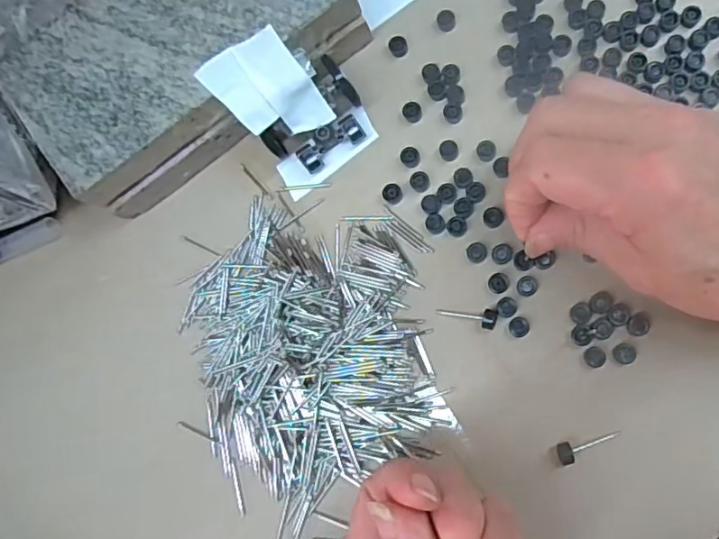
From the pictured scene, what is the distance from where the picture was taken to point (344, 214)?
0.867 ft

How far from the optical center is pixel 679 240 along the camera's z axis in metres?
0.162

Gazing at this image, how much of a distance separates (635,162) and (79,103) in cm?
23.4

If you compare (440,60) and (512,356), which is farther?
(440,60)

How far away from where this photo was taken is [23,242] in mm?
297

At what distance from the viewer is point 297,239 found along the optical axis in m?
0.268

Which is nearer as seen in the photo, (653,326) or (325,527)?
(653,326)

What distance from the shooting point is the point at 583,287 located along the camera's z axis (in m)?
0.232

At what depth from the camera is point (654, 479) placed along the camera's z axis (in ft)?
0.710

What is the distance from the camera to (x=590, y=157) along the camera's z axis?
174 mm

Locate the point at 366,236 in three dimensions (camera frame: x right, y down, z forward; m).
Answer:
(0.005, -0.016, 0.259)

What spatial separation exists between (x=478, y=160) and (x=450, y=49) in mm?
59

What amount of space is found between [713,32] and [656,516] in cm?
21.9

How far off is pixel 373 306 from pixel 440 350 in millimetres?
36

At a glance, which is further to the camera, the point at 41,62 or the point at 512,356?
the point at 41,62

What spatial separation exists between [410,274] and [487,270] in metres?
0.036

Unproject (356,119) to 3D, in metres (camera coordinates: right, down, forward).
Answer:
(0.000, -0.072, 0.262)

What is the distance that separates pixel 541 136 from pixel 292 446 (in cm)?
16.9

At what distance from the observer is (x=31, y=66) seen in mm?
271

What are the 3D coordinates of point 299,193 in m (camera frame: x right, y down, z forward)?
(-0.026, -0.037, 0.272)

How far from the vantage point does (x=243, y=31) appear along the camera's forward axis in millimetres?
249
